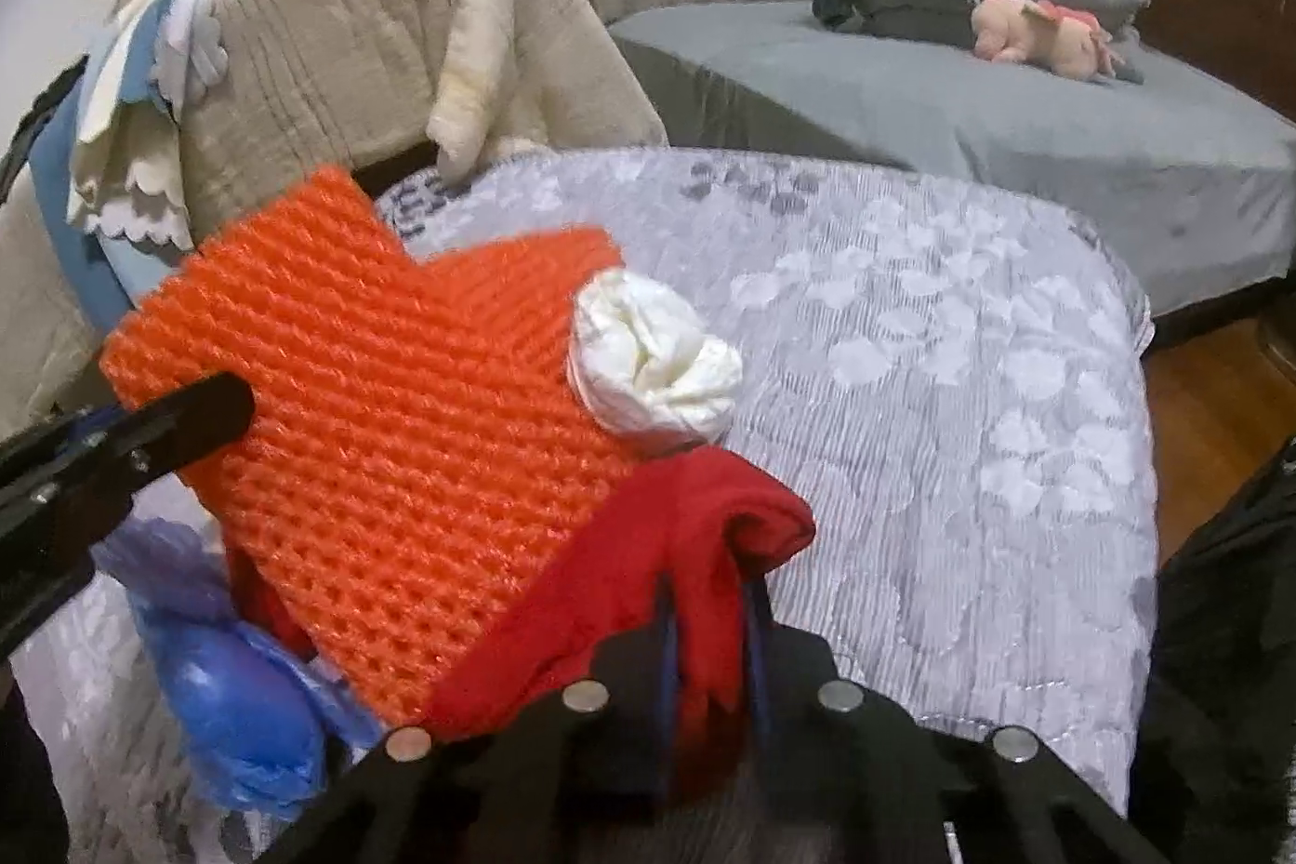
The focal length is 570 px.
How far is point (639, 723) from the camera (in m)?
0.07
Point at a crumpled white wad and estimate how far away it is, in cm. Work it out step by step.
Position in the image: (651, 366)
Edge pixels: (573, 335), (738, 391)
Span in pixels = √((738 - 573)² + (391 - 335)²) = 174 px
Real span ≈ 5.0 cm
Depth = focal length · real span / span in pixels = 570 · 5.0 / 174 = 16.4 cm
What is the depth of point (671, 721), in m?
0.08
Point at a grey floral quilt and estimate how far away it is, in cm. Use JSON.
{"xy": [941, 399], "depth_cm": 18.3}
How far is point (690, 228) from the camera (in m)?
0.28
